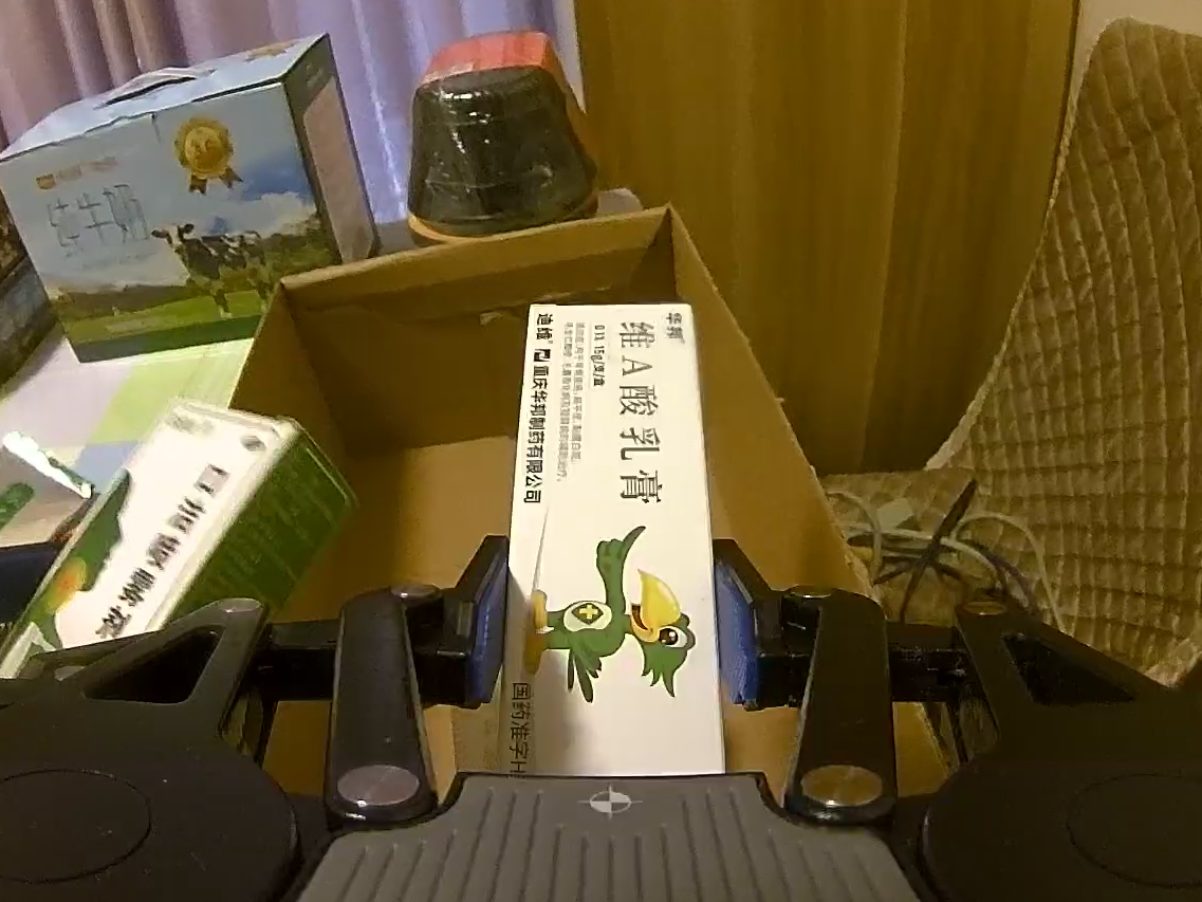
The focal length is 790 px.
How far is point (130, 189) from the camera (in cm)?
50.0
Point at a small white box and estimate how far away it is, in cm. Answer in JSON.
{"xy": [608, 612], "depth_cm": 12.5}
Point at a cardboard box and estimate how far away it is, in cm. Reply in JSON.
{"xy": [162, 201], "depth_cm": 51.0}
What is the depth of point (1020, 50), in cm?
67.0
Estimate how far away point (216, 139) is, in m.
0.487
